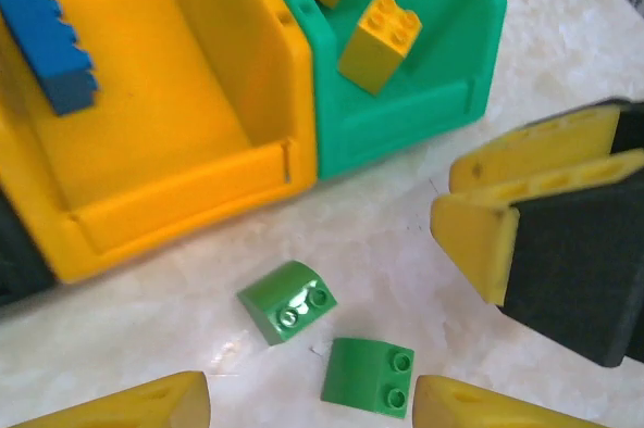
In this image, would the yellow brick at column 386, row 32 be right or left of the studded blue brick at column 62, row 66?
right
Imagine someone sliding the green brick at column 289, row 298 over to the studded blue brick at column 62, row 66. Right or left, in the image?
left
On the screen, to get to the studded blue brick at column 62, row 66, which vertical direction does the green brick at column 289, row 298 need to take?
up
